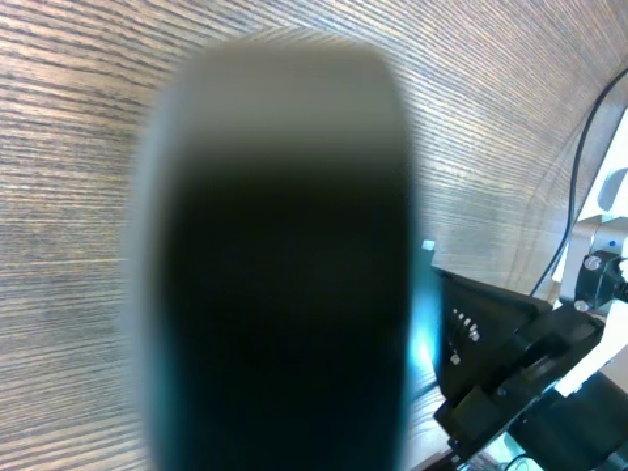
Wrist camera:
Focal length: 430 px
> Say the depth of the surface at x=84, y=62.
Approximately 11.8 cm
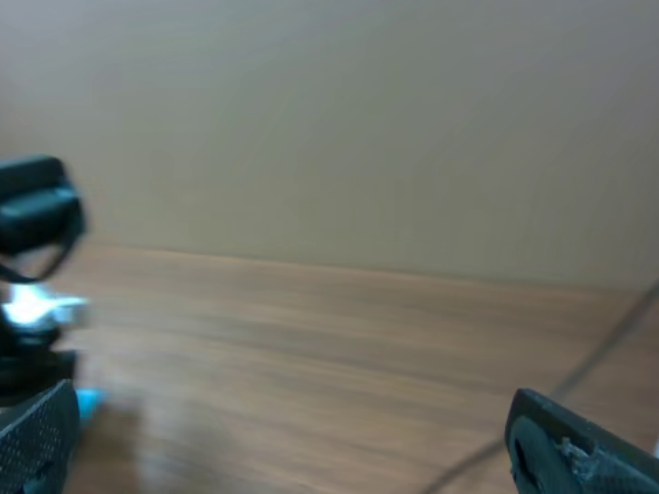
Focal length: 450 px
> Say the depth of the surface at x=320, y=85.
Approximately 58.7 cm
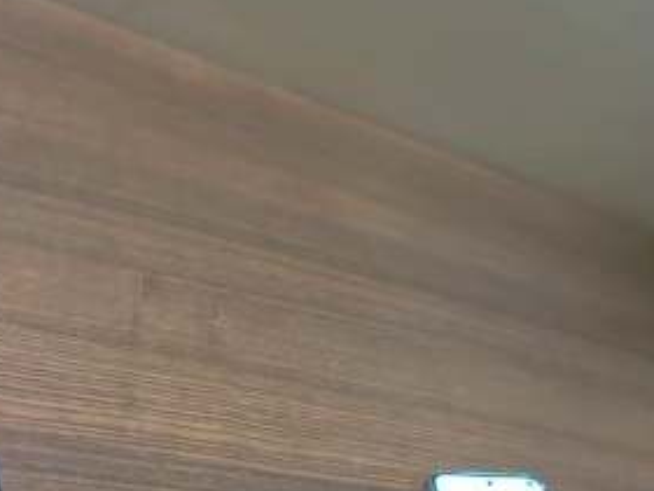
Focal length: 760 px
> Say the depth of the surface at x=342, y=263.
Approximately 47.0 cm
